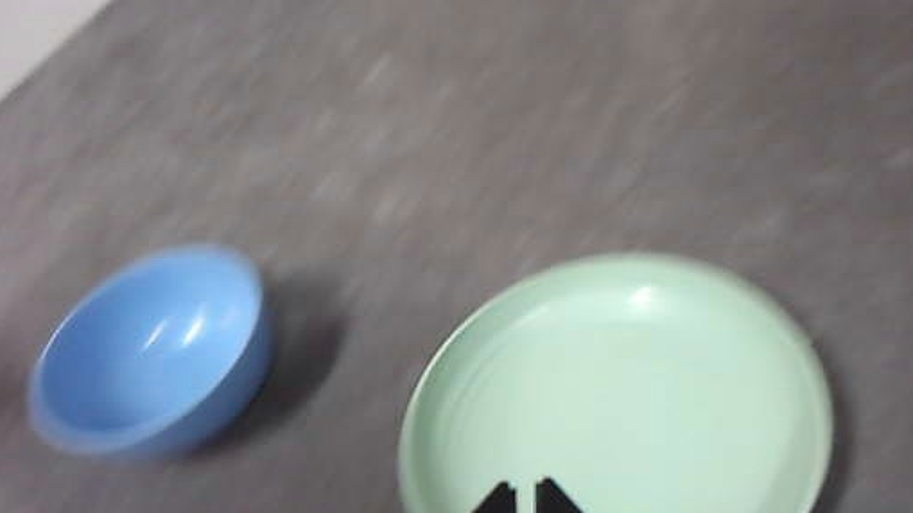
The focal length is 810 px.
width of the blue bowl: 13.6 cm.
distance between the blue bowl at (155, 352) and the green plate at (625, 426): 30.4 cm.
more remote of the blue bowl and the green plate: The blue bowl.
